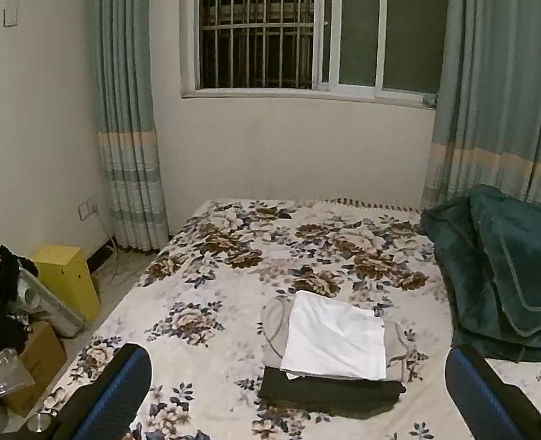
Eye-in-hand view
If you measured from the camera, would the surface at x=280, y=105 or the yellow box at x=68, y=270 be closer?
the yellow box at x=68, y=270
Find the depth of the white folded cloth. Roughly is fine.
2 ft
